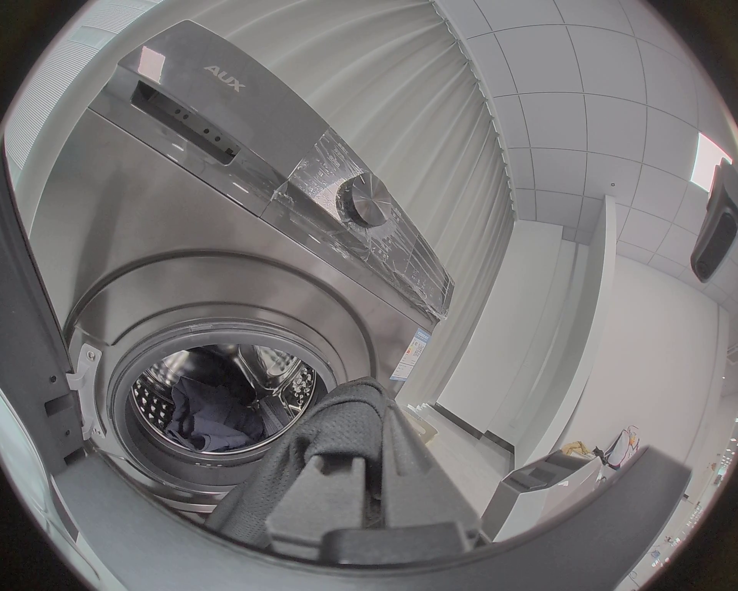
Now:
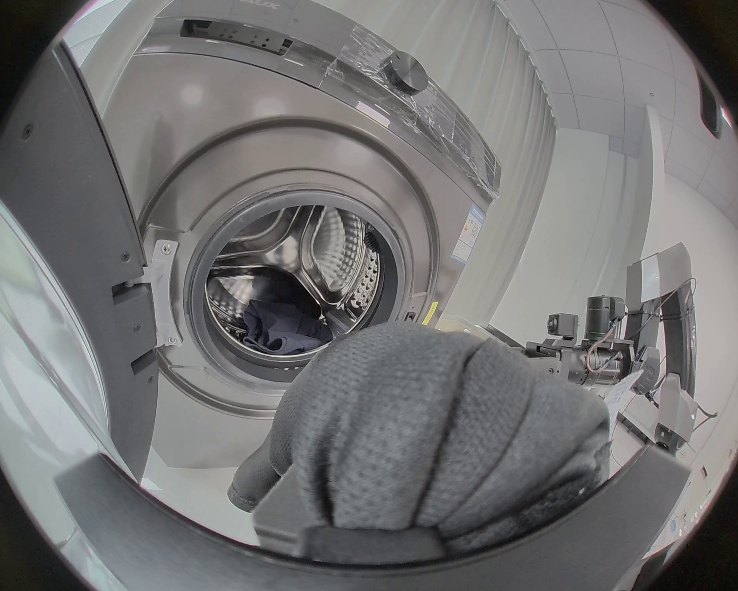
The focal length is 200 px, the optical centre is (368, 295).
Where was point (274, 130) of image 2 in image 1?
[206, 259]
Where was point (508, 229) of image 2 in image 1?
[458, 315]
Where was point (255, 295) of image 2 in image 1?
[186, 369]
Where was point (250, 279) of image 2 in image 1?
[185, 354]
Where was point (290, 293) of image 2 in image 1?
[223, 374]
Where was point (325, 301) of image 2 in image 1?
[261, 385]
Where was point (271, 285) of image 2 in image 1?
[204, 363]
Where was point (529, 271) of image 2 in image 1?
[476, 353]
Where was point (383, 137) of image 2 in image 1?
[327, 276]
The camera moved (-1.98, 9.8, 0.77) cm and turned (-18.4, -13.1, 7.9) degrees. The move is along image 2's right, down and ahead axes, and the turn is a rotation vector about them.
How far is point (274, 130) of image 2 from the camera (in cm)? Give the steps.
Same point in image 1: (206, 259)
Lens distortion: too large to triangulate
Depth ≈ 14.7 cm
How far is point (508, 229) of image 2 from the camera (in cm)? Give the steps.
Same point in image 1: (458, 315)
Lens distortion: too large to triangulate
Depth ≈ 155.4 cm
